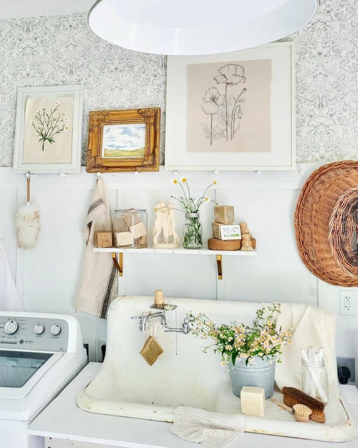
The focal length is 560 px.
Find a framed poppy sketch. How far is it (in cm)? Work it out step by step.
Location: (232, 110)
Opposite edges: (166, 137), (294, 85)
Span in the image = sqrt((294 - 166)^2 + (137 - 85)^2) = 138 px
Physical span: about 59.2 cm
Distance from the camera = focal length * physical span / span in the image = 560 * 59.2 / 138 = 240.2 cm
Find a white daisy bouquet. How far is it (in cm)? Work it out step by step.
Location: (245, 337)
Opposite edges: (192, 334), (291, 340)
Span in the image = sqrt((291 - 192)^2 + (340 - 334)^2) = 99 px
Physical span: about 36.5 cm
Distance from the camera = focal length * physical span / span in the image = 560 * 36.5 / 99 = 206.5 cm
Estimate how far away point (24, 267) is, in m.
2.59
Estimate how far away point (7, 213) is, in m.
2.59
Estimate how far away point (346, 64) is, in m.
2.35
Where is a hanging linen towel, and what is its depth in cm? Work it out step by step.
Location: (96, 263)
Opposite edges: (95, 315), (99, 180)
Span in the image = sqrt((99 - 95)^2 + (315 - 180)^2) = 135 px
Physical span: about 60.2 cm
Distance from the camera = focal length * physical span / span in the image = 560 * 60.2 / 135 = 249.7 cm
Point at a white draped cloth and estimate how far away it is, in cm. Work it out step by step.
Location: (304, 337)
Opposite edges: (301, 388), (305, 304)
Span in the image = sqrt((305 - 301)^2 + (388 - 304)^2) = 84 px
Physical span: about 32.7 cm
Distance from the camera = focal length * physical span / span in the image = 560 * 32.7 / 84 = 218.0 cm
